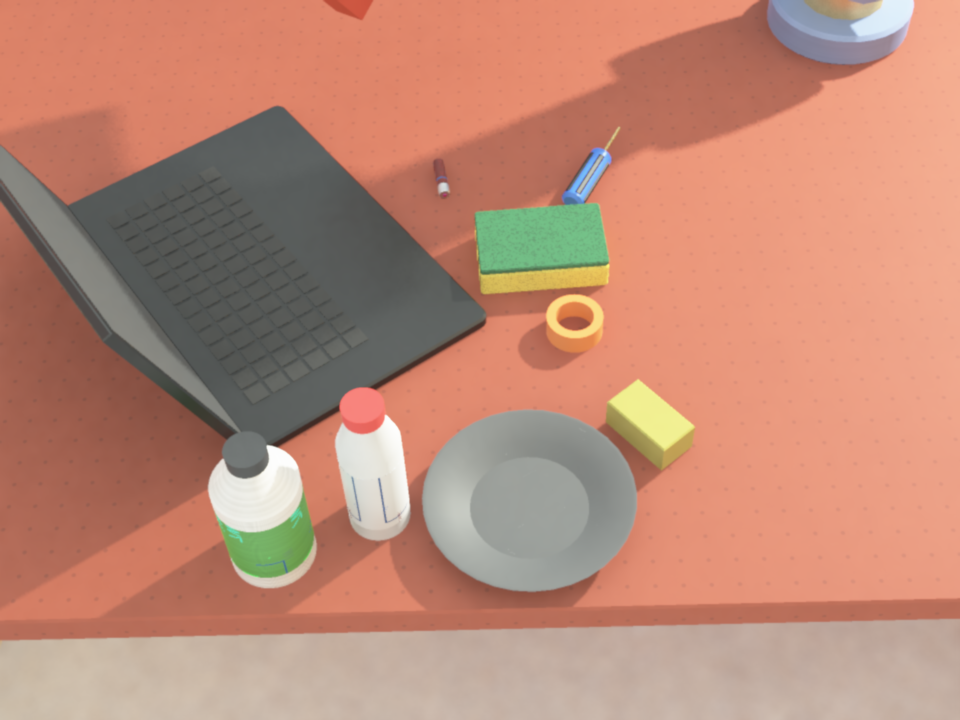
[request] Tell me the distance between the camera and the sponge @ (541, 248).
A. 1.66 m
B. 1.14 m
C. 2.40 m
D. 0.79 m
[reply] B
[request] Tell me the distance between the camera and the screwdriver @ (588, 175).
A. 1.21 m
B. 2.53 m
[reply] A
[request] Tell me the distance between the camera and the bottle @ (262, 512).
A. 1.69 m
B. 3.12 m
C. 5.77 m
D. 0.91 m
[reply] D
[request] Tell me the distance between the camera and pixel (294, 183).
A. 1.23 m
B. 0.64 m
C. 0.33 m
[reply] A
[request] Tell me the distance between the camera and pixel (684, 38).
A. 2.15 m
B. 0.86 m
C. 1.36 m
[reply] C
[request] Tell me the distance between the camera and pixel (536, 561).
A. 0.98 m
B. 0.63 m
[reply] A
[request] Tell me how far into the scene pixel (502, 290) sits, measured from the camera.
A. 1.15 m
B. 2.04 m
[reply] A
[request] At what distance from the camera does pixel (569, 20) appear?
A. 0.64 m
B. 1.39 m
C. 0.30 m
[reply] B
